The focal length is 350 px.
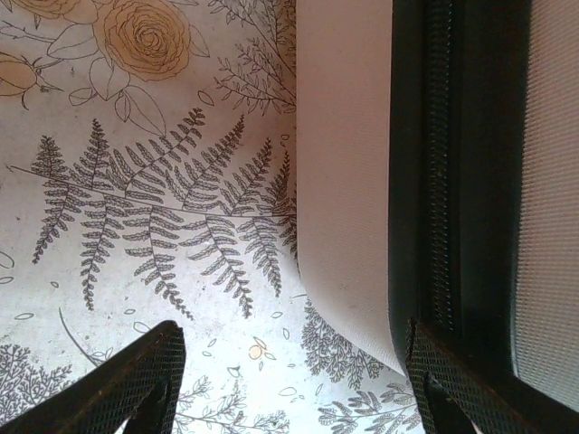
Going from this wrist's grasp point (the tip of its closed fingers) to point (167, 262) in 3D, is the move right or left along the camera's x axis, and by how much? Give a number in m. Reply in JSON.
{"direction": "left", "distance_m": 0.057}

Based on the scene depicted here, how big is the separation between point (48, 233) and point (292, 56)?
147mm

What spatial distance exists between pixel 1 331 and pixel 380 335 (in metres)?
0.14

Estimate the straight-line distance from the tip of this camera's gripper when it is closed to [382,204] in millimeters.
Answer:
51

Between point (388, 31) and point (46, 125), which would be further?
point (46, 125)

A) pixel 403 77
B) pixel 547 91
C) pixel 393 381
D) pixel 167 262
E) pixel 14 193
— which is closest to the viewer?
pixel 547 91

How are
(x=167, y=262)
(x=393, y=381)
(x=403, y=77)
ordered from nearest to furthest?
(x=403, y=77), (x=167, y=262), (x=393, y=381)

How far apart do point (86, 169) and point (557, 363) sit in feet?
0.54

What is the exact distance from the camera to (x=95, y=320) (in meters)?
0.15

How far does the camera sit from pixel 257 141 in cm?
18.4

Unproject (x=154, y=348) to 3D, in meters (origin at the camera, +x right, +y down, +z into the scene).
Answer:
(-0.030, 0.029, 0.077)

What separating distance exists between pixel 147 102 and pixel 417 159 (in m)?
0.12

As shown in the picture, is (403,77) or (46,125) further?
(46,125)

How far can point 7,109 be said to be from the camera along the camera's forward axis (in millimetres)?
132

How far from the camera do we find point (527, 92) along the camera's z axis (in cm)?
7.5

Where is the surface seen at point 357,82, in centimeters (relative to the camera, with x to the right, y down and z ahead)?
(2.3, -4.6, 12.2)

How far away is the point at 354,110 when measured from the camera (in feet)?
0.41

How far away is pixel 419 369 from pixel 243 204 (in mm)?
116

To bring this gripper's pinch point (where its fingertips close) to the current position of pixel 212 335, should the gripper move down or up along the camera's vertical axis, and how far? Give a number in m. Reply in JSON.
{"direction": "down", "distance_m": 0.025}

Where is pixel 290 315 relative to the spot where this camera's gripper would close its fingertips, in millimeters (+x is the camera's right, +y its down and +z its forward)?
(-1, 21, 97)

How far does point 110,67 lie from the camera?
0.491 feet

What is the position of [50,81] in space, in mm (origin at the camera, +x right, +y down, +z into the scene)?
(-95, -53, 139)

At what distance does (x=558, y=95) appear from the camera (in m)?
0.07

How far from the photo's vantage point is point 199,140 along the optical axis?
16.8 cm

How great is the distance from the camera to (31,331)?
0.14 metres

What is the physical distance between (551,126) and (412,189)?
3.3cm

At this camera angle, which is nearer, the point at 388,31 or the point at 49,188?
the point at 388,31
